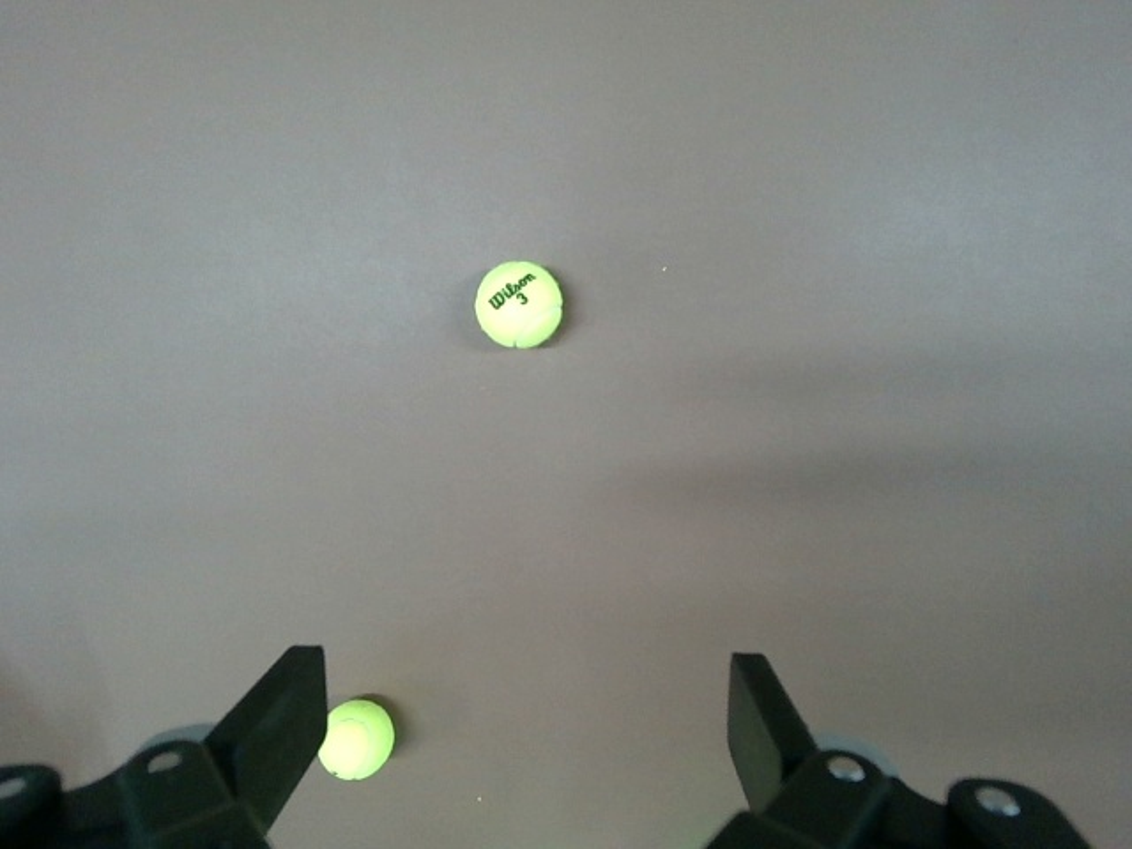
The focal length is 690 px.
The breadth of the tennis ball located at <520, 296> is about 66mm.
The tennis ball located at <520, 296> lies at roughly 521mm from the camera.
